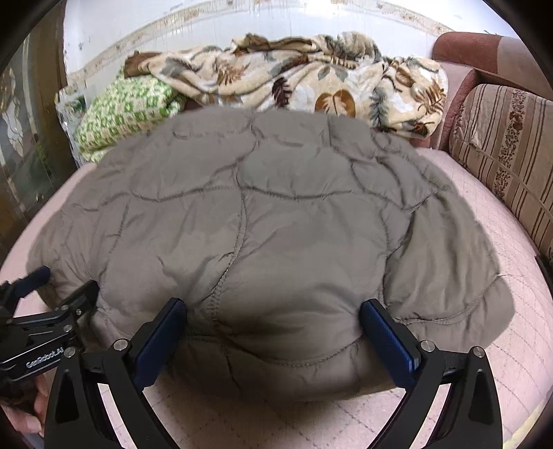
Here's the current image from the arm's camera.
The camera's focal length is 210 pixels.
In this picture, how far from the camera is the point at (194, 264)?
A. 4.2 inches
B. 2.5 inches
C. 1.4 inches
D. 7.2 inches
A.
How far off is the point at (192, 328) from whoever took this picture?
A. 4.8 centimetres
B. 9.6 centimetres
B.
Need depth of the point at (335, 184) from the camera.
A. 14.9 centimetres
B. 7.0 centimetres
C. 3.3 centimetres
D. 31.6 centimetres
A.
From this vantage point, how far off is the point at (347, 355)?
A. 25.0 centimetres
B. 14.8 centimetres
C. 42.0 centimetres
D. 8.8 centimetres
D.
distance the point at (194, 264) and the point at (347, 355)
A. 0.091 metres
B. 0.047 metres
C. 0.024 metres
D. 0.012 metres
A.
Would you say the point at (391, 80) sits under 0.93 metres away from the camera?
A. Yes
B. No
A.
